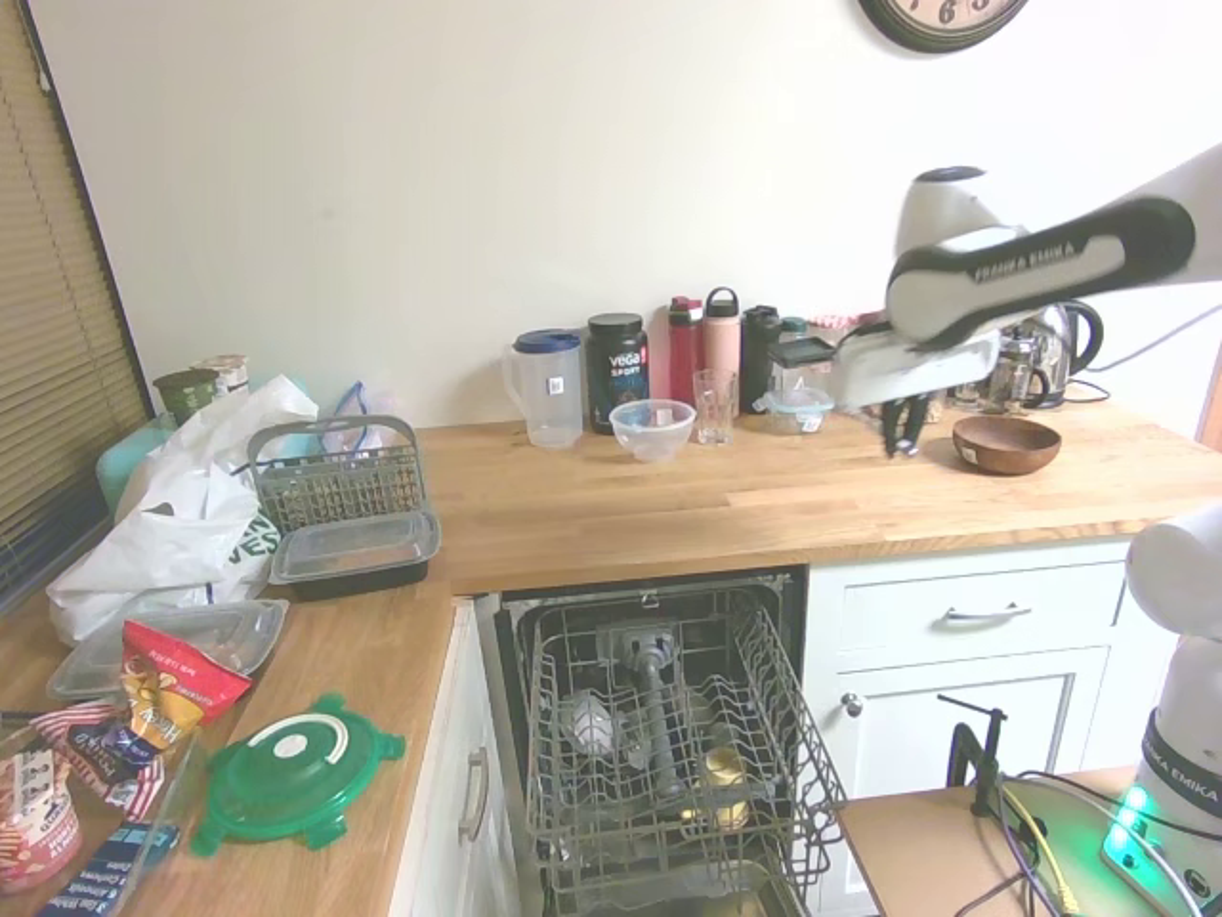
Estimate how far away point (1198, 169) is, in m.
0.540
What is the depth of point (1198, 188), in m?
0.531
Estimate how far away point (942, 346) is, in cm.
70.2
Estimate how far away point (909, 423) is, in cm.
92.4
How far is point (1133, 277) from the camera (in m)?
0.570
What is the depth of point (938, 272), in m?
0.673
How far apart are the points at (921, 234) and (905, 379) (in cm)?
17.7
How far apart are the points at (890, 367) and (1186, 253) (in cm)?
33.4
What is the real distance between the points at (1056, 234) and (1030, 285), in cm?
4.3
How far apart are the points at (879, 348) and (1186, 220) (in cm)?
32.6
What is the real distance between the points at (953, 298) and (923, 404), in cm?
26.4
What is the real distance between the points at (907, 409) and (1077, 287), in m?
0.332
